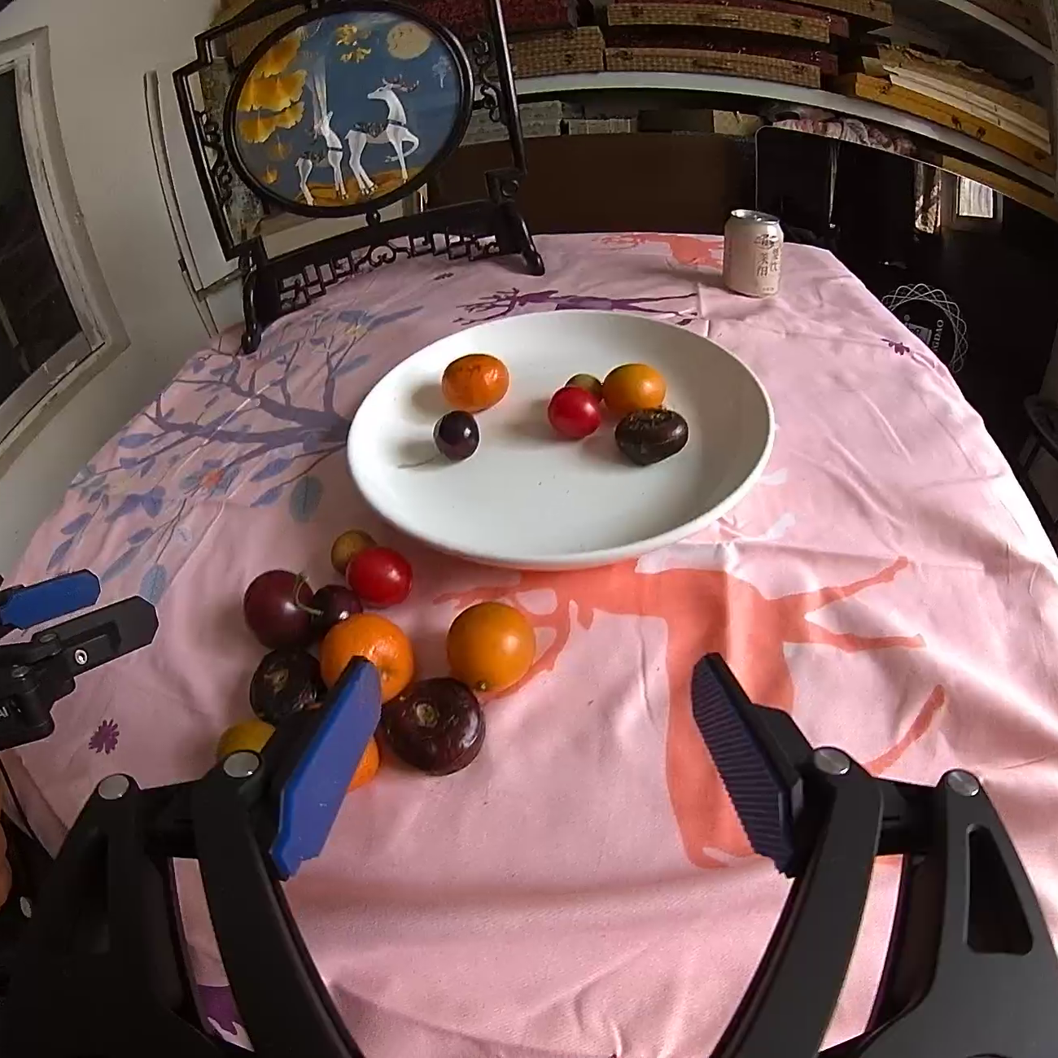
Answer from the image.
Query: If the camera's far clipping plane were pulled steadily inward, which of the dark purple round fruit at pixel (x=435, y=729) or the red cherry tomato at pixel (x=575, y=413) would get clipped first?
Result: the red cherry tomato
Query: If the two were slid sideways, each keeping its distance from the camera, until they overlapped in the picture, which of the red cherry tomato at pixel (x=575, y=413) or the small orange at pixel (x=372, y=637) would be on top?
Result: the small orange
